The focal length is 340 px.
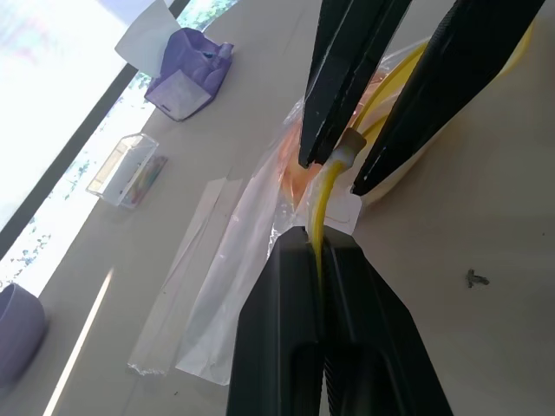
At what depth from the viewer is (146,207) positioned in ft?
1.404

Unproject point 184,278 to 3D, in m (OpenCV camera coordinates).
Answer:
(-0.075, 0.053, 0.275)

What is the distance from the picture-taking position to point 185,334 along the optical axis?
0.761ft

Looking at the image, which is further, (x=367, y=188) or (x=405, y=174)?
(x=405, y=174)

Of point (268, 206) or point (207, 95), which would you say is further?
point (207, 95)

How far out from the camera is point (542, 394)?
0.101m

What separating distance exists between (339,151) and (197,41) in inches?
18.62

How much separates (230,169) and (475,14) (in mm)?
274

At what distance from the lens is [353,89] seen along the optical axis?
0.254ft

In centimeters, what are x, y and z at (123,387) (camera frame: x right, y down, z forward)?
(-11.4, 13.0, 25.2)

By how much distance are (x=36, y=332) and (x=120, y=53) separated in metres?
0.361

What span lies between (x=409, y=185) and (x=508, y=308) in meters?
0.073

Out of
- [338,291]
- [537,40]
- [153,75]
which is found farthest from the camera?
[153,75]

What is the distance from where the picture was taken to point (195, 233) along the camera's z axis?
30.3cm

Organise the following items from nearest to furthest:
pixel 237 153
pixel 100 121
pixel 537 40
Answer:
pixel 537 40, pixel 237 153, pixel 100 121

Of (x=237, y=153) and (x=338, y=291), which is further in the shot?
(x=237, y=153)

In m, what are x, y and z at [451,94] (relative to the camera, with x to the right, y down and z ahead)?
(0.036, -0.025, 0.071)

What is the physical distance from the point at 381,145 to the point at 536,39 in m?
0.151

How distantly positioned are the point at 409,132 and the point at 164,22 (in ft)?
1.680

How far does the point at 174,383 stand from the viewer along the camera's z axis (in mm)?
216

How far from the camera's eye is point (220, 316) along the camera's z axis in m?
0.212

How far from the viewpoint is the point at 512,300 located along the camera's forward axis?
0.119 meters

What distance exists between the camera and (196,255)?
28.2 cm
